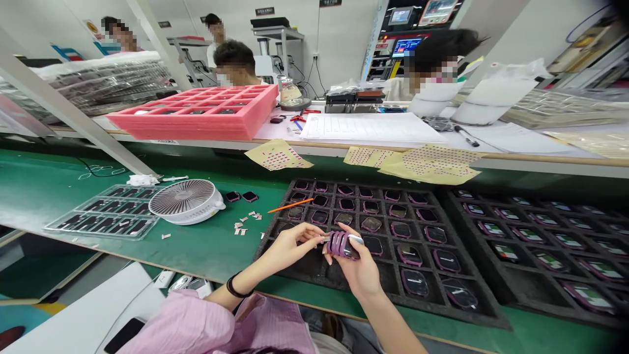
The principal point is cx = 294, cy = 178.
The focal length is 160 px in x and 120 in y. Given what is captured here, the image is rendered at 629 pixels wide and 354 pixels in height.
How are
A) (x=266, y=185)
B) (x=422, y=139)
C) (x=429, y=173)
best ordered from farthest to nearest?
(x=266, y=185)
(x=429, y=173)
(x=422, y=139)

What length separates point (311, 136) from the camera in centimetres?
36.1

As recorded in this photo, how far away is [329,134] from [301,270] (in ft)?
1.272

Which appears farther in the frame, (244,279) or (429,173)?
(429,173)

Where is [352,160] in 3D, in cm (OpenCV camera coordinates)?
(13.7, -5.6, 37.0)

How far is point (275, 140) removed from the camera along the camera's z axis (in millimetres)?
371

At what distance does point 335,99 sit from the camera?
1.551ft

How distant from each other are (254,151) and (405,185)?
514 millimetres

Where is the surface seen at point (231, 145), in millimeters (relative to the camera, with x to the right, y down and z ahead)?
(-166, -114, 412)

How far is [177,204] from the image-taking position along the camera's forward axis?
413mm

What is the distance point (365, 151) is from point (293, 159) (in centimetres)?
17.5

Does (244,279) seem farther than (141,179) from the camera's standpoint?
No

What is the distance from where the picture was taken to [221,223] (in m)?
0.447

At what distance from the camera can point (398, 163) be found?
1.154 ft

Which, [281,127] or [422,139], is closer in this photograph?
[422,139]

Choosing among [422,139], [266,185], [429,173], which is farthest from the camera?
[266,185]

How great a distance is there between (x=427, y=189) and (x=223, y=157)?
0.894 meters

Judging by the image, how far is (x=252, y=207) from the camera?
0.493m

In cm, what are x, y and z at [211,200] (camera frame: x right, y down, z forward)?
(-23.2, 8.4, 43.8)

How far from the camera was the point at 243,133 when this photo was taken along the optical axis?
35.2 centimetres

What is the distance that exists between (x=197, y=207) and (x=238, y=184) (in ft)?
0.637

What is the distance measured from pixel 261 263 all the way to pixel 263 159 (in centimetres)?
31.5

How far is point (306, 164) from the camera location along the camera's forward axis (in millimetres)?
429
